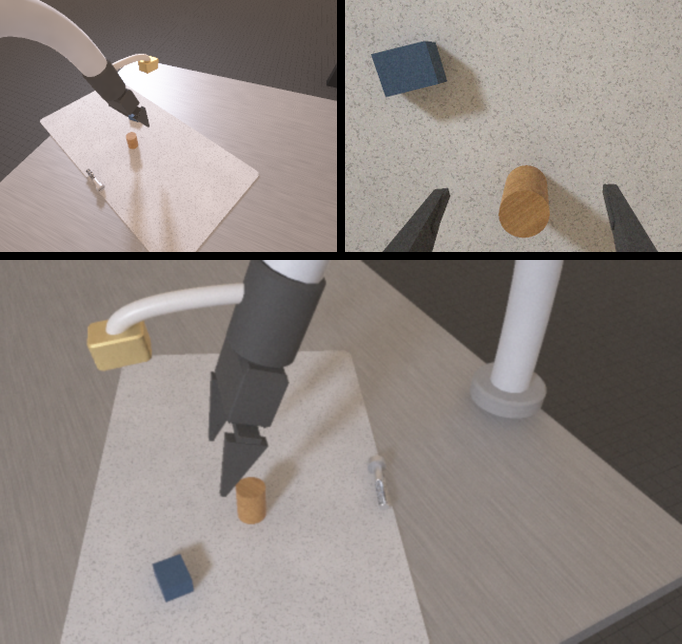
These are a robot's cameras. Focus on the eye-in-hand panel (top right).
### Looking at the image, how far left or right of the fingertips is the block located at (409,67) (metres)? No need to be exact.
Should be 0.07 metres to the left.

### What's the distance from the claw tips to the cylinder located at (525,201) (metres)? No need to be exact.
Distance is 0.04 metres.

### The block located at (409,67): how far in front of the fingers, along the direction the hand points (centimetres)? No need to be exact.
Close to 6 centimetres.

